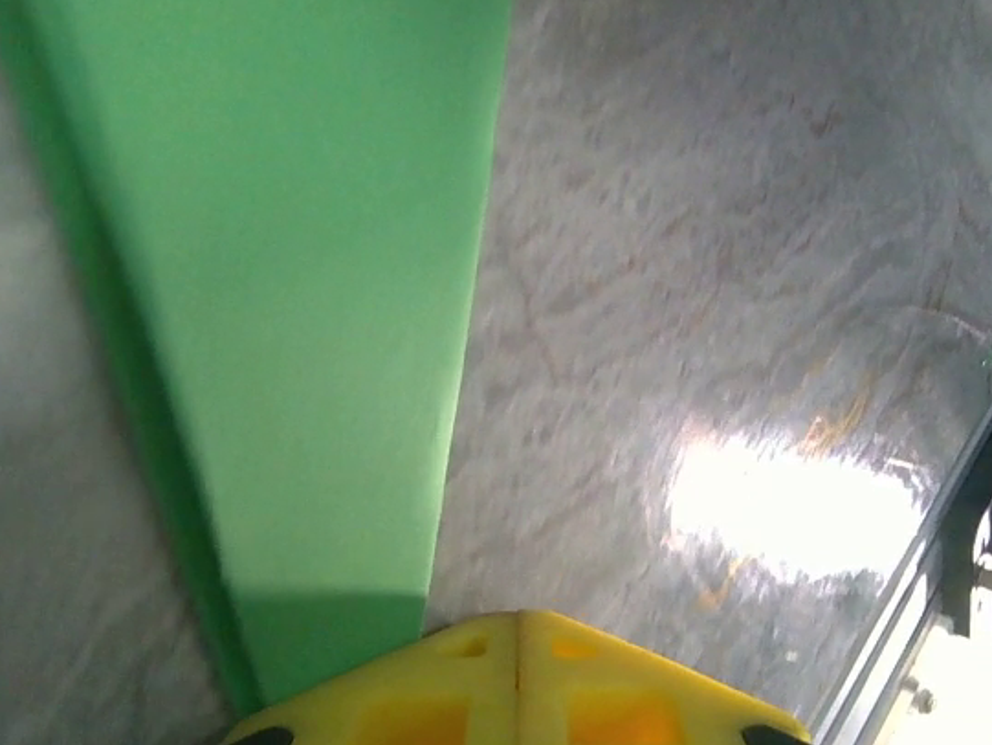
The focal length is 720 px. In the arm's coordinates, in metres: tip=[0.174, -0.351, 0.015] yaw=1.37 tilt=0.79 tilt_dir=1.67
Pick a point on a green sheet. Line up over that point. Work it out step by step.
Green sheet: pixel (275, 111)
Going straight down, the gripper lands at: (497, 644)
Error right in the picture ≈ -0.027 m
Error up in the picture ≈ 0.065 m
Picture right, in the arm's axes = (cos(yaw), sin(yaw)) = (cos(1.37), sin(1.37)) = (0.199, 0.980)
Picture up, in the arm's axes = (-sin(yaw), cos(yaw)) = (-0.980, 0.199)
Move = error right · picture right + error up · picture up = -0.027 · (0.199, 0.980) + 0.065 · (-0.980, 0.199) = (-0.069, -0.014) m
Goal = tip + move = (0.174, -0.351) + (-0.069, -0.014) = (0.105, -0.365) m
Length of the move = √((-0.069)² + (-0.014)²) = 0.070 m
Lined up already (within 0.02 m)? 0.070 ≥ 0.02, so no
